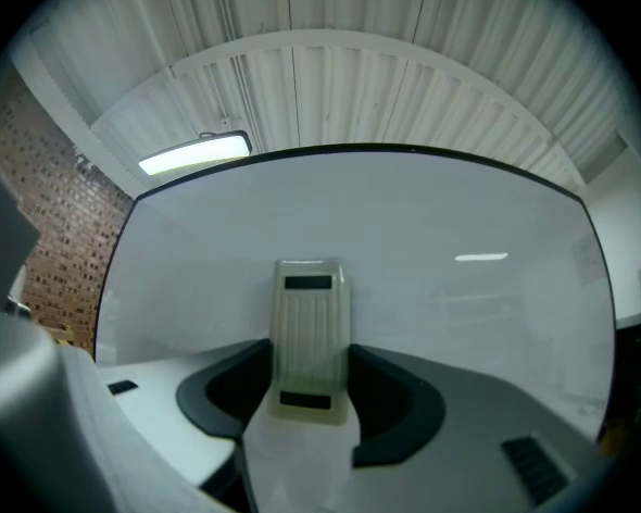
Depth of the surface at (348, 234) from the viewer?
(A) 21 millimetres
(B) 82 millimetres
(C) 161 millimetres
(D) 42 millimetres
C
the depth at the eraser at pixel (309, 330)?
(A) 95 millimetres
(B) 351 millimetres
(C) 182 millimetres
A
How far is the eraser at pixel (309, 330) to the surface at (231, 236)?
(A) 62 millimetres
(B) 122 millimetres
B
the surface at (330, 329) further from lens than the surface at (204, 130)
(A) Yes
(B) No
B
